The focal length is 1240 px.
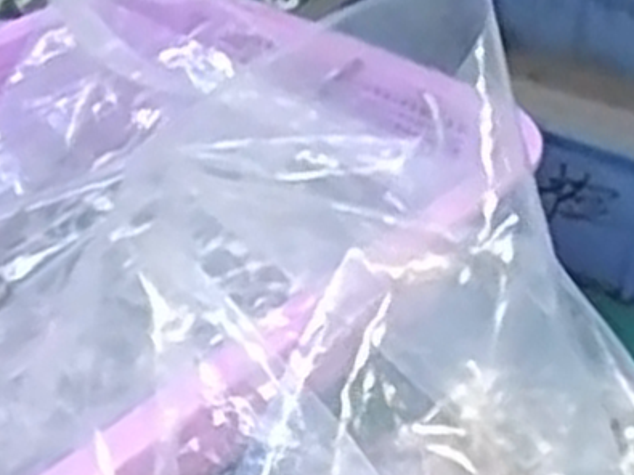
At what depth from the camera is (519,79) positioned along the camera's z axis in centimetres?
64.6

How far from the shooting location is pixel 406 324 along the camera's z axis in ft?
1.21

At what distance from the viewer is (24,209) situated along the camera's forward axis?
45.1 centimetres

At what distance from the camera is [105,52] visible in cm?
46.3

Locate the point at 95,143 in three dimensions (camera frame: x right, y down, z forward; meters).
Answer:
(-0.082, -0.035, 0.455)

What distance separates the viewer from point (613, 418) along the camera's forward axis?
0.39m

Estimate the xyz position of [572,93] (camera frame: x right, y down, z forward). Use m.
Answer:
(0.127, -0.072, 0.631)

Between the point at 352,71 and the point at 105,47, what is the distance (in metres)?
0.10

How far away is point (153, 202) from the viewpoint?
440 millimetres

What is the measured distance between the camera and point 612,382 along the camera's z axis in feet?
1.26

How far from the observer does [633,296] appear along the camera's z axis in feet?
1.60

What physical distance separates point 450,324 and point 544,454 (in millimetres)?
54

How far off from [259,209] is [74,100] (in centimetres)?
9.6

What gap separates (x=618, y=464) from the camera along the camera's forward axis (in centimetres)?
38.8

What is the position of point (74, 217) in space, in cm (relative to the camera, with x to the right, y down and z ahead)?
(-8.8, -0.7, 44.5)

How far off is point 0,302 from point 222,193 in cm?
8.6

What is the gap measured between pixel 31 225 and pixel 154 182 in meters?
0.05

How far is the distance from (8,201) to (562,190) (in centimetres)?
21.0
